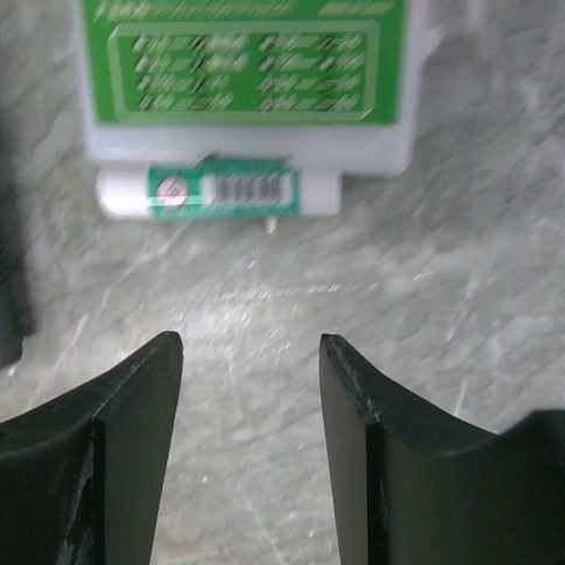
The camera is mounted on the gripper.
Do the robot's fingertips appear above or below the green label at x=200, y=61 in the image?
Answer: Below.
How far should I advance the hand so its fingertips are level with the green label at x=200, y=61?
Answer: Approximately 3.6 centimeters.
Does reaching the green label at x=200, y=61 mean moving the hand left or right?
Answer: Left.
